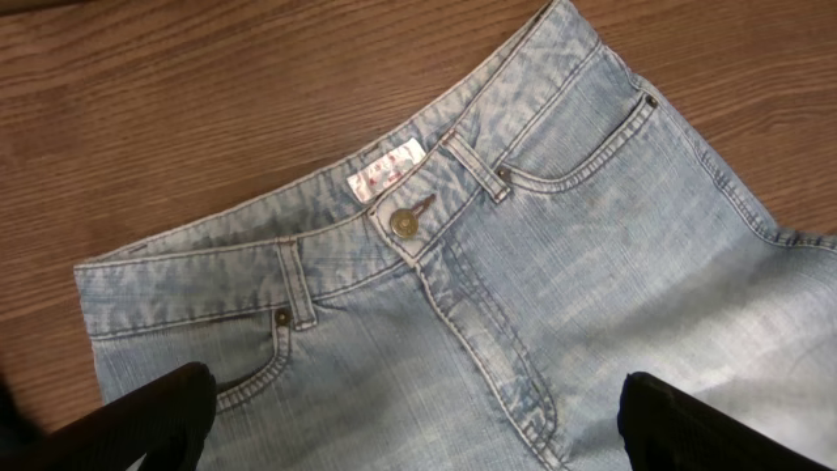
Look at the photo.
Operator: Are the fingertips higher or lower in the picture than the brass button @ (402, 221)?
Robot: lower
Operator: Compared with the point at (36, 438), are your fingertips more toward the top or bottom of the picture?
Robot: top
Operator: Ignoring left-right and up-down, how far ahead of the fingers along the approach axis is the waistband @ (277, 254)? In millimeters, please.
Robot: approximately 156 millimeters
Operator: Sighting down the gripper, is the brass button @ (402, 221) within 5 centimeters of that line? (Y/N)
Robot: Y
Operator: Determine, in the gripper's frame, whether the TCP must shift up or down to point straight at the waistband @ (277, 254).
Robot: down
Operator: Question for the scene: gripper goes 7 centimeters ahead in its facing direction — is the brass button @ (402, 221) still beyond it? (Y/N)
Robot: Y
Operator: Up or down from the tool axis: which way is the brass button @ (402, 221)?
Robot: down
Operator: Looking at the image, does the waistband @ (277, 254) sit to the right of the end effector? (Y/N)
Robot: N
